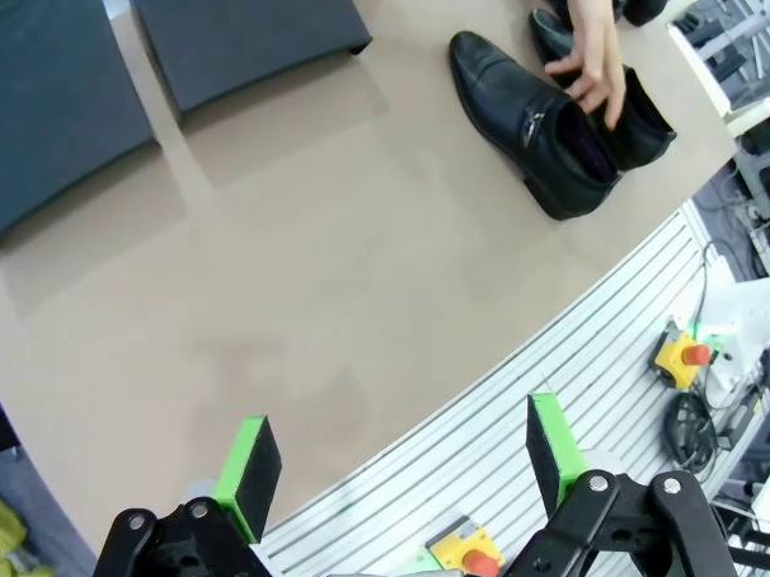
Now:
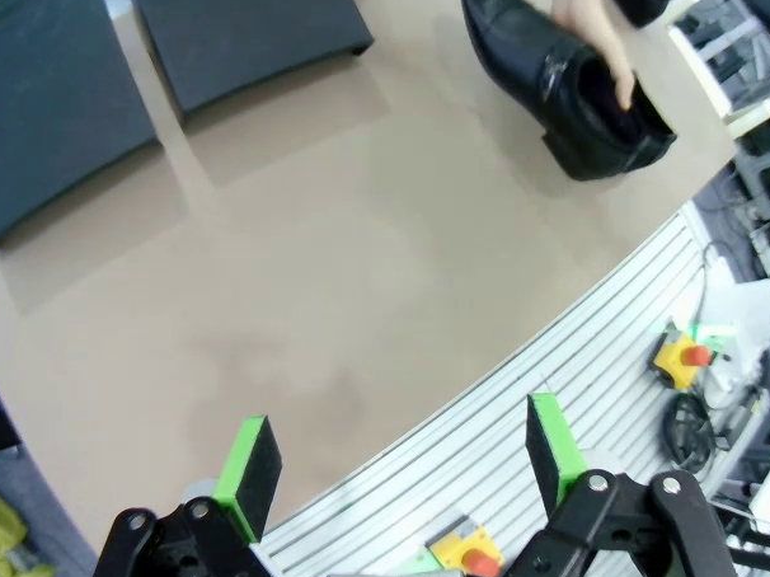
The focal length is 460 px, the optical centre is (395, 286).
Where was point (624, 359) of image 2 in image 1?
[625, 358]
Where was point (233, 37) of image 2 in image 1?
[230, 37]
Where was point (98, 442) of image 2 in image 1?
[97, 443]
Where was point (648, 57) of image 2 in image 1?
[647, 56]
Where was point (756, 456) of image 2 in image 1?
[758, 456]
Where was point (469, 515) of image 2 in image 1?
[469, 516]
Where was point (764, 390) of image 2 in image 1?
[765, 390]
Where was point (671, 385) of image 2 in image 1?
[672, 385]
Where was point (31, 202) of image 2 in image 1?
[29, 203]
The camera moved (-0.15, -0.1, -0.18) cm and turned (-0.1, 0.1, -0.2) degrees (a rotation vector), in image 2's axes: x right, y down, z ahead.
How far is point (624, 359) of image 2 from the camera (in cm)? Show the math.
In image 1: (625, 358)
Lens distortion: too large to triangulate
Depth ≈ 71.3 cm
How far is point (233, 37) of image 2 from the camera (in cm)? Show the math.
In image 1: (230, 37)
Lens distortion: too large to triangulate
Depth ≈ 38.5 cm
